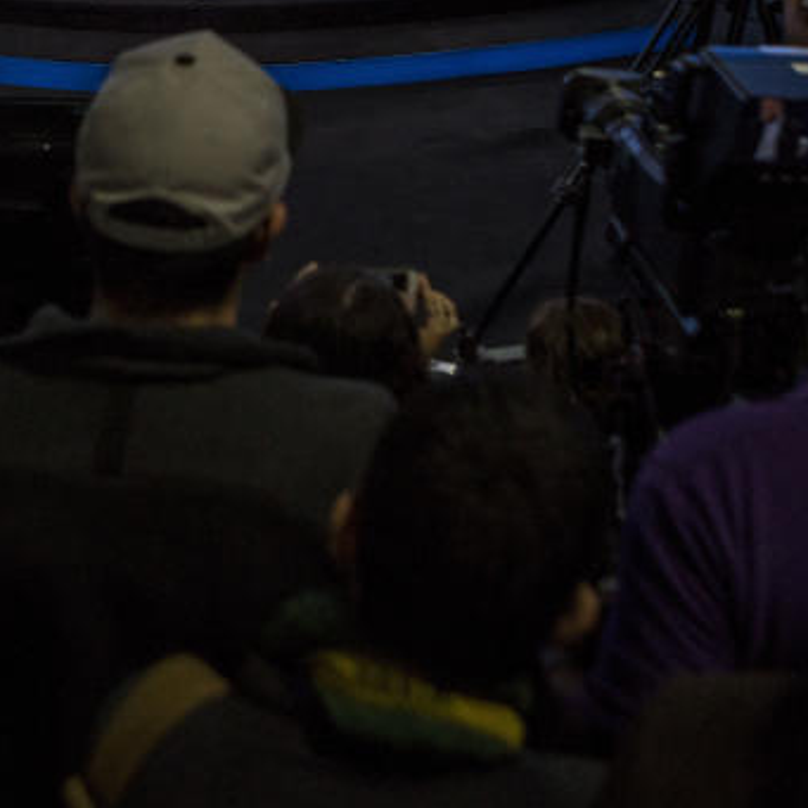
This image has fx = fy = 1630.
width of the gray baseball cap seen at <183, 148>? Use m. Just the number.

0.18

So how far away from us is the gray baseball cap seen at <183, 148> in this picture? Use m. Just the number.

1.27

